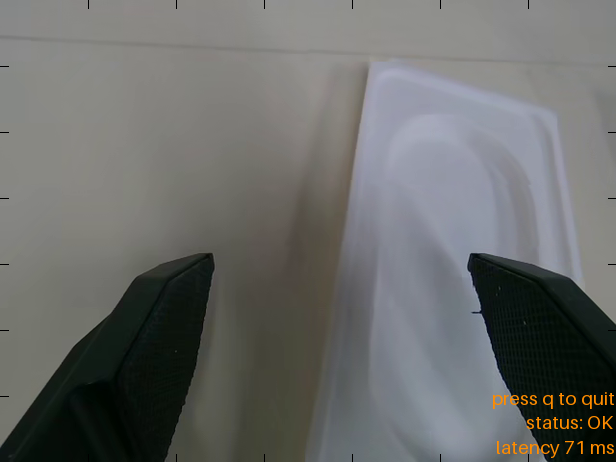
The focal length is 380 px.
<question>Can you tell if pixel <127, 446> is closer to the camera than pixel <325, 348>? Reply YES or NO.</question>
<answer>YES</answer>
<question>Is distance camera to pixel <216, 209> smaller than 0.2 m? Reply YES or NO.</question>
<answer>YES</answer>
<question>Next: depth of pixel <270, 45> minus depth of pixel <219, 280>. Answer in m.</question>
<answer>0.043 m</answer>
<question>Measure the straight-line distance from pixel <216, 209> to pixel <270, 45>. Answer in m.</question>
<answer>0.078 m</answer>
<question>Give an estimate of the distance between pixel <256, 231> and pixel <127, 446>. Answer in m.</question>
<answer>0.070 m</answer>
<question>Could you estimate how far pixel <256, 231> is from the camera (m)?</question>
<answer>0.119 m</answer>
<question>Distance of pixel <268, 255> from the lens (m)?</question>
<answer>0.117 m</answer>
